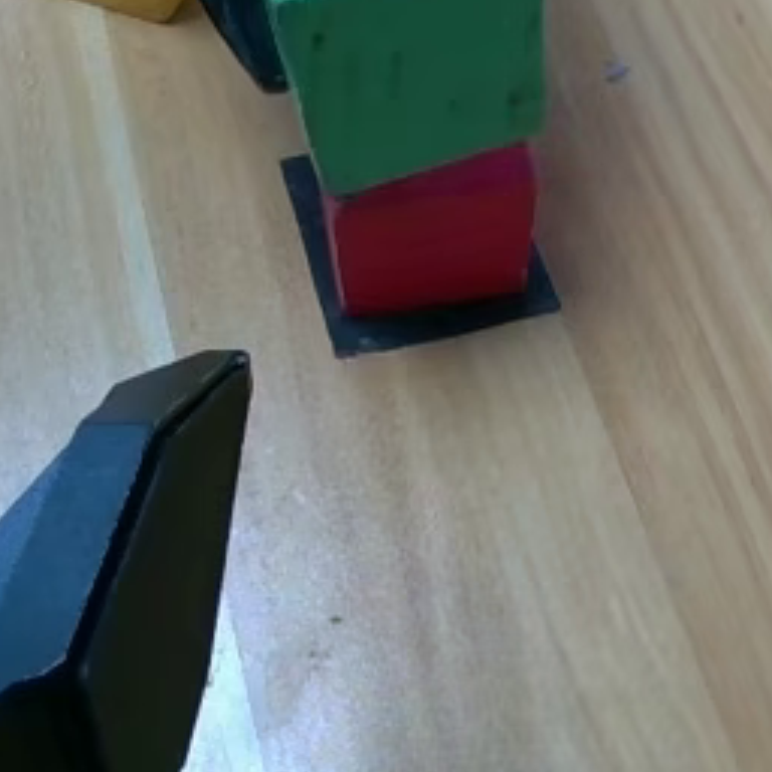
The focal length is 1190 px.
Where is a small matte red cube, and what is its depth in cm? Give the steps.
Position in the image: (438, 236)
Endpoints: (331, 258), (532, 215)
Span in the image = sqrt((532 - 331)**2 + (258 - 215)**2) = 206 px
Actual span ~ 4.0 cm
Depth = focal length * actual span / span in the image = 1190 * 4.0 / 206 = 23.1 cm
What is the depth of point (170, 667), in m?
0.100
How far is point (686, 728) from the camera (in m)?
0.214
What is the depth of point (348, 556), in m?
0.227
